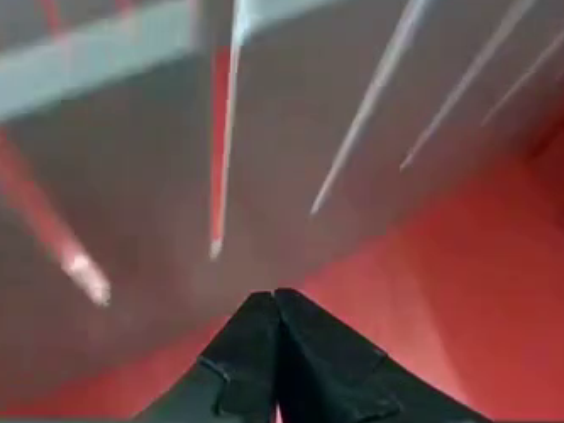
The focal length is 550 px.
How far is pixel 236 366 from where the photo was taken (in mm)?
70

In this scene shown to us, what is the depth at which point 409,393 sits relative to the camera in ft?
0.214

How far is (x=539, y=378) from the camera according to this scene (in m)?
0.224

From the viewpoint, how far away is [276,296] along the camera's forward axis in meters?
0.100

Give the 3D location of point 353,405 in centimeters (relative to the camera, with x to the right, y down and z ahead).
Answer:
(0.8, 2.2, 6.2)

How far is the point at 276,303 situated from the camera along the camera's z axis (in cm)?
9.6

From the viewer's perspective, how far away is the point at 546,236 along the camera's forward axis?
252 mm

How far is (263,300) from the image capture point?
3.88 inches

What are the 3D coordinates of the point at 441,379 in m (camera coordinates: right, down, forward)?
(0.060, 0.065, 0.217)

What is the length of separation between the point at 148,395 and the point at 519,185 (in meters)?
0.187

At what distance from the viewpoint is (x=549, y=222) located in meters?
0.255
